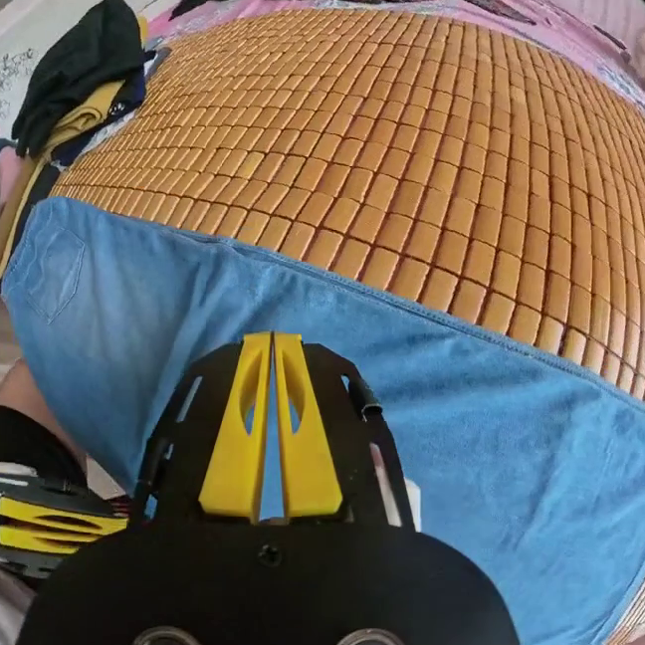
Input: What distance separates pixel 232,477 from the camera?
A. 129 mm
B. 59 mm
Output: B
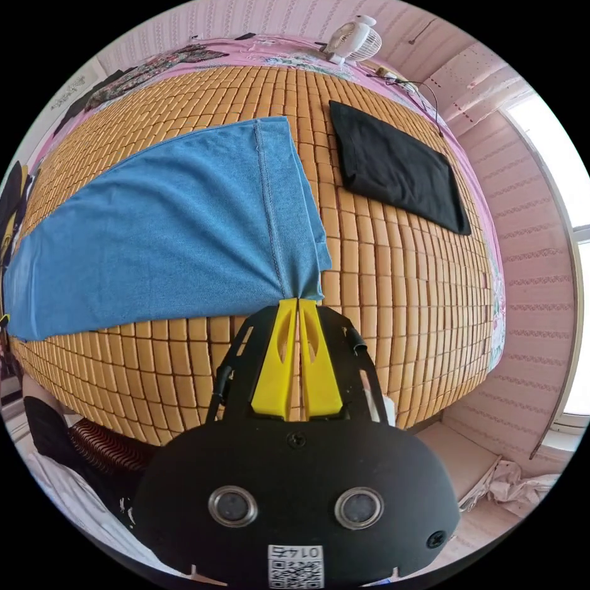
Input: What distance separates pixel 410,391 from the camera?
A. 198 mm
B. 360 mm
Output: A
